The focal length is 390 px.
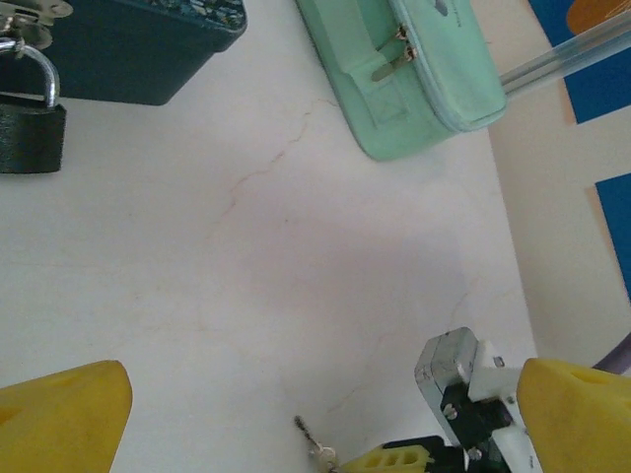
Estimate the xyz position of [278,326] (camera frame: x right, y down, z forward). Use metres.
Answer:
(-0.024, 0.057, 0.244)

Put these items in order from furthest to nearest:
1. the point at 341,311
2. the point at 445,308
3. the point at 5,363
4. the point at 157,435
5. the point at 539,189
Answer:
the point at 539,189
the point at 445,308
the point at 341,311
the point at 157,435
the point at 5,363

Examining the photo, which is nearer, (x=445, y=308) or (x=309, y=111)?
(x=309, y=111)

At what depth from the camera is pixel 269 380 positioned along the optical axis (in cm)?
22.8

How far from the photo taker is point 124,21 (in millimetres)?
145

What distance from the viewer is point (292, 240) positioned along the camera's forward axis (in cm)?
27.2

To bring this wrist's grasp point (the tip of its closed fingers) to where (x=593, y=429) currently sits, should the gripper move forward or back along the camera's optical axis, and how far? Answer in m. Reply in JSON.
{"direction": "back", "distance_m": 0.024}

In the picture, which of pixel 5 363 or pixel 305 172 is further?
pixel 305 172

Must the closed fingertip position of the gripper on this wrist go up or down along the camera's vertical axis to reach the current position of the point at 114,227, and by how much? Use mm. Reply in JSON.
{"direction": "up", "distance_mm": 39}

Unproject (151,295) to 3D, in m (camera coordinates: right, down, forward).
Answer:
(-0.081, 0.029, 0.191)

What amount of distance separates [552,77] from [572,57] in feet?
0.132

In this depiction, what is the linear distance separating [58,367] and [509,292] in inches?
22.46

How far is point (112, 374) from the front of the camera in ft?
0.289

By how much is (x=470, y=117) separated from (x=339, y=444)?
284 mm

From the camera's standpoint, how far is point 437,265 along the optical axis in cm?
42.2

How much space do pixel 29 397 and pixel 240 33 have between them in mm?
162

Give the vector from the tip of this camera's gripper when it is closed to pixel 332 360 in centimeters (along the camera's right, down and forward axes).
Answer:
(1.0, 5.2, 17.6)

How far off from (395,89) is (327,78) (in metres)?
0.071

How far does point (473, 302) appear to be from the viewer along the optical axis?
0.467 metres

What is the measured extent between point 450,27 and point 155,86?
12.24 inches

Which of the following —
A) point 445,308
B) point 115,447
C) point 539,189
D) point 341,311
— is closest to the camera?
point 115,447

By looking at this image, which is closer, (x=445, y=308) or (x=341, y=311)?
(x=341, y=311)

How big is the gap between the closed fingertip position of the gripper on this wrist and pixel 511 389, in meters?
0.101

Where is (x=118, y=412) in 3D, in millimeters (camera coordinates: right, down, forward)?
(-47, 42, 91)

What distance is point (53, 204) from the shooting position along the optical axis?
0.170 metres

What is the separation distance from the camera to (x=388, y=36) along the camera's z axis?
30.7 centimetres

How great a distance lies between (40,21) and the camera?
0.130 metres
